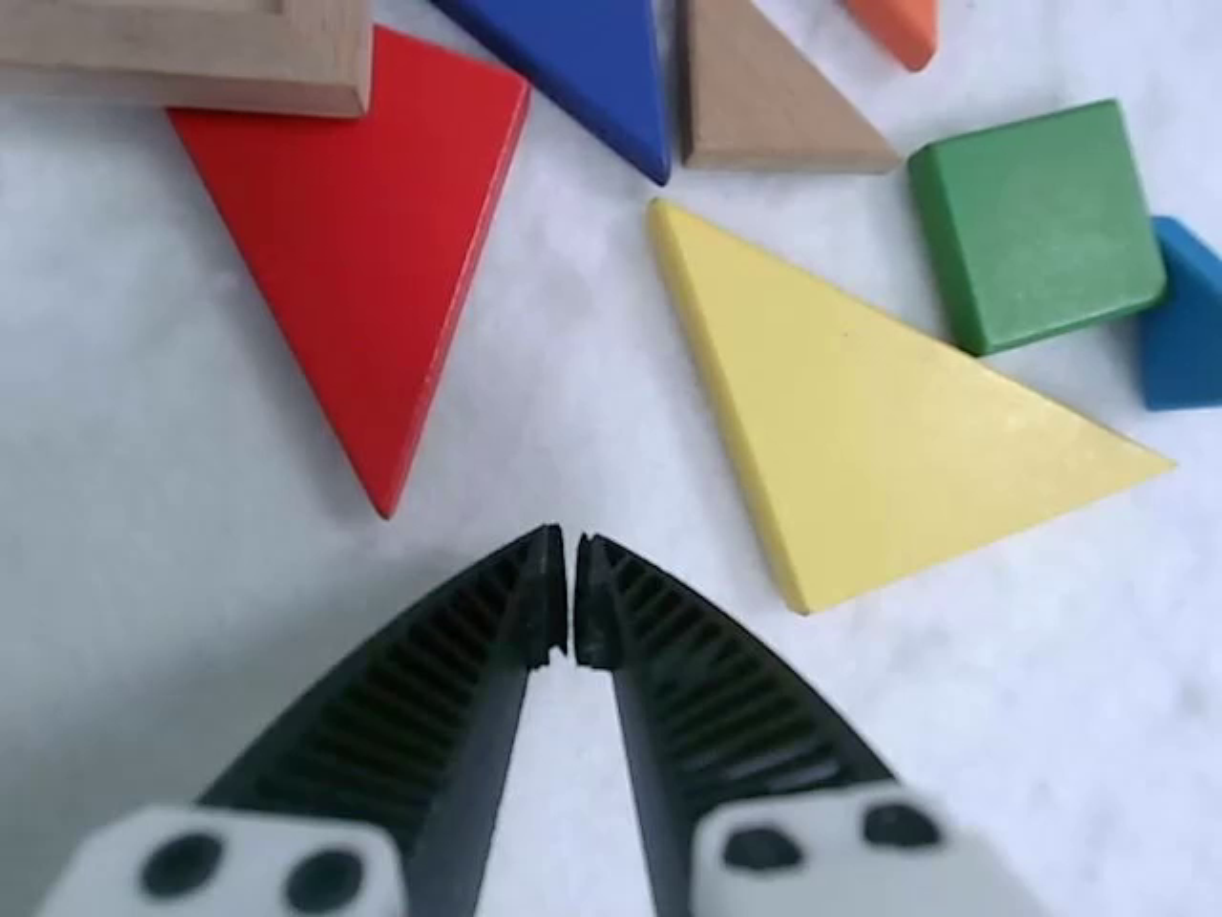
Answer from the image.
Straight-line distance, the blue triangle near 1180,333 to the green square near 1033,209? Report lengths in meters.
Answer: 0.038 m
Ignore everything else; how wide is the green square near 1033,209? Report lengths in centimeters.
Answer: 3.8 cm
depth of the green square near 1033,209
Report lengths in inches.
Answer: 6.0 in
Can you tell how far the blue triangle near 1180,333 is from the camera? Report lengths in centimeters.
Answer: 16.1 cm
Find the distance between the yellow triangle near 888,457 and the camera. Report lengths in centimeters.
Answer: 15.7 cm
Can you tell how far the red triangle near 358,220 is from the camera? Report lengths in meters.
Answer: 0.143 m
